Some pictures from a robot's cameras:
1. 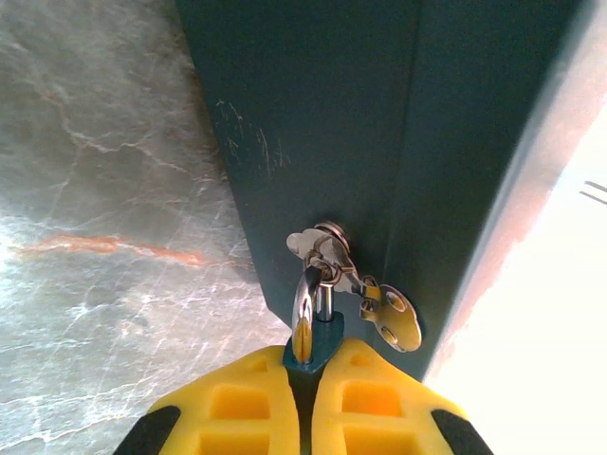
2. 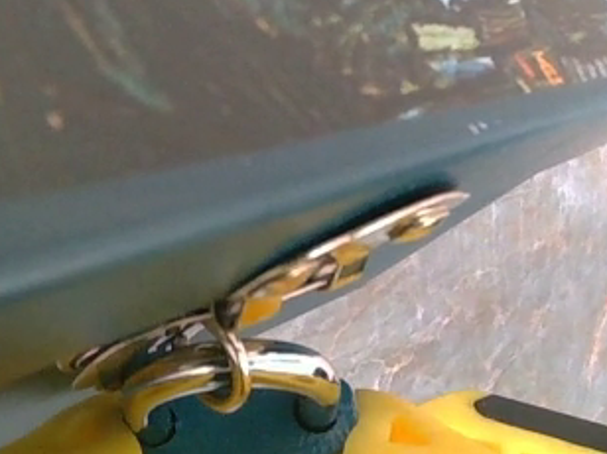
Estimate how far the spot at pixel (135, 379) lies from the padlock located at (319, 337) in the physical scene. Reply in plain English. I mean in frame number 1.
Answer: I get 4.1 in.
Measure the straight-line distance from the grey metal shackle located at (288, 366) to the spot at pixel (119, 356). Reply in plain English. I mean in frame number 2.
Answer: Somewhere around 0.7 in.
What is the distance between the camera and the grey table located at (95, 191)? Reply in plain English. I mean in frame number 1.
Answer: The grey table located at (95, 191) sits about 3.9 in away.
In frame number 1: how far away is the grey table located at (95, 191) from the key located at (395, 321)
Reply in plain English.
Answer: Somewhere around 3.3 in.
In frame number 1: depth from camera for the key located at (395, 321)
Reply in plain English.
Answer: Maybe 3.5 in.
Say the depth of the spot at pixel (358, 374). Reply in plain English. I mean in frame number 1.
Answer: Around 3.0 in.
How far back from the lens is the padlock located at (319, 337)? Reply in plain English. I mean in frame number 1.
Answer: Its depth is about 3.4 in.
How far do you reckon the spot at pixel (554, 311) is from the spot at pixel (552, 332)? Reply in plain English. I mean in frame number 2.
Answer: My estimate is 0.5 in.
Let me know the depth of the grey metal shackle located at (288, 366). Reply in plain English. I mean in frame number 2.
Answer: Close to 3.3 in.
